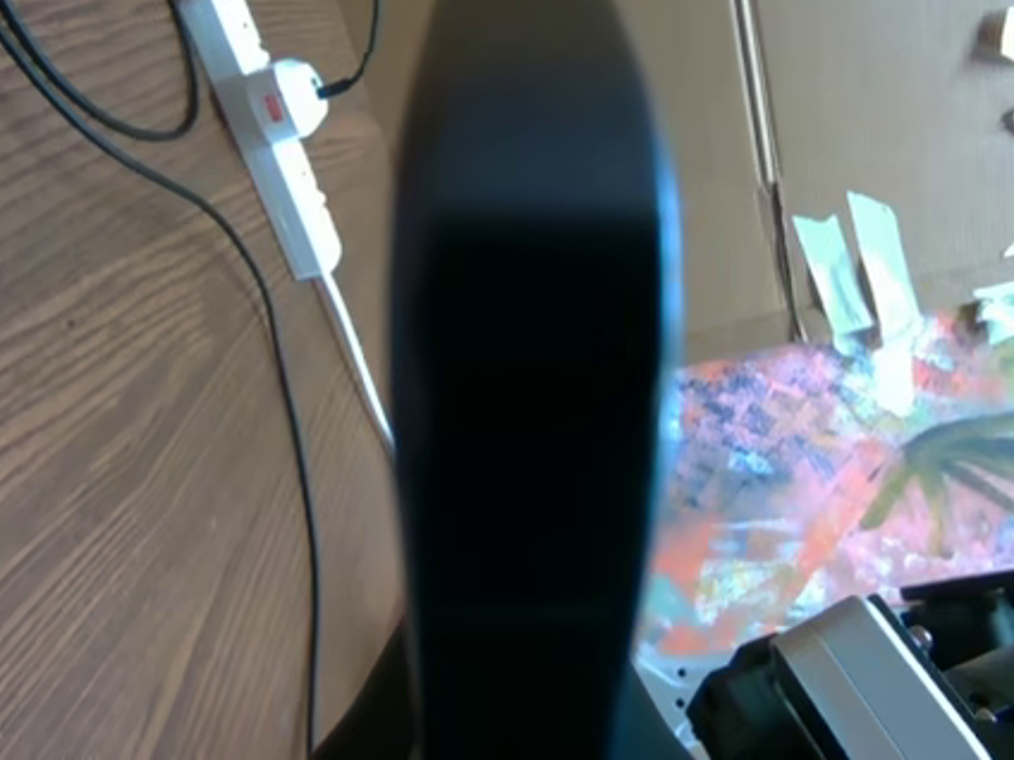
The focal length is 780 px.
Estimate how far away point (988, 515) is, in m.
1.16
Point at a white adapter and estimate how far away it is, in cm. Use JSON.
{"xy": [273, 106], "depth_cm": 51.2}
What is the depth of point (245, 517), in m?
0.44
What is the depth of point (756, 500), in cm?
115.2
